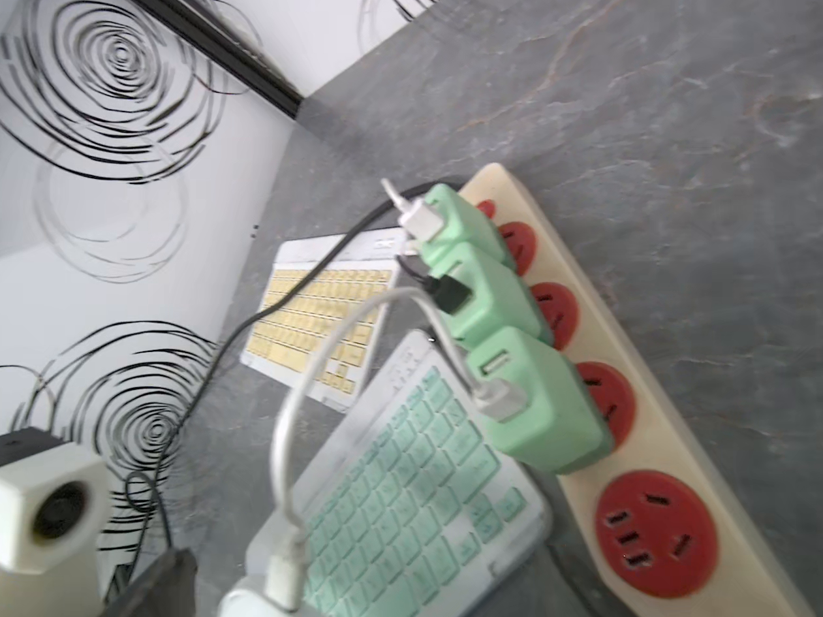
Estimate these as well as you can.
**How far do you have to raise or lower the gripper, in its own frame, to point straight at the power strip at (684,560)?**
Shift 3.7 cm down.

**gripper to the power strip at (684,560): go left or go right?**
Right.

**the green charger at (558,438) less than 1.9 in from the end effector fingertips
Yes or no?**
no

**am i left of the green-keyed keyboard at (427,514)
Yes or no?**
yes

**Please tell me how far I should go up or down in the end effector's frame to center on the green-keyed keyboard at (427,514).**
Move 11.6 cm down.

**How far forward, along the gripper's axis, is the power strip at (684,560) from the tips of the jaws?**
Roughly 2.9 cm ahead of the tips.

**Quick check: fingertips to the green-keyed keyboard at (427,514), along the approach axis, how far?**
About 11.4 cm, forward only.

